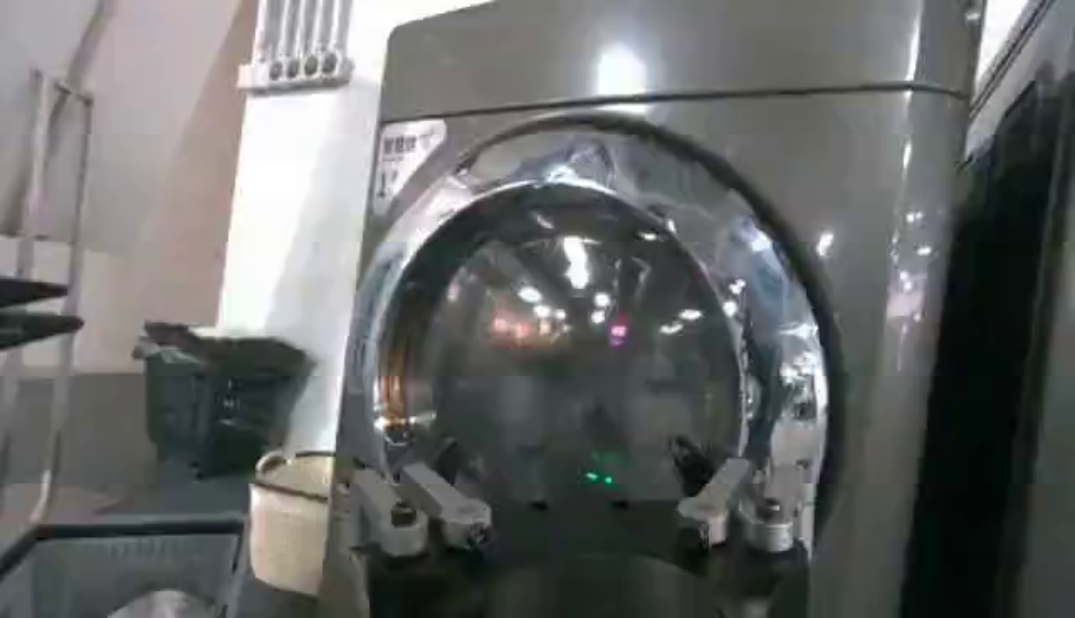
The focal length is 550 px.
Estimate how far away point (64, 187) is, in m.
1.35
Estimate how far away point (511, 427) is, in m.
0.63
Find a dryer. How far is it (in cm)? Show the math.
Location: (655, 237)
Edges: (359, 281), (934, 335)
Size in pixels = sqrt((934 - 359)**2 + (335 - 281)**2) = 578 px
True size ~ 61.1 cm
Depth = focal length * true size / size in pixels = 550 * 61.1 / 578 = 58.1 cm
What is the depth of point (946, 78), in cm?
46.3
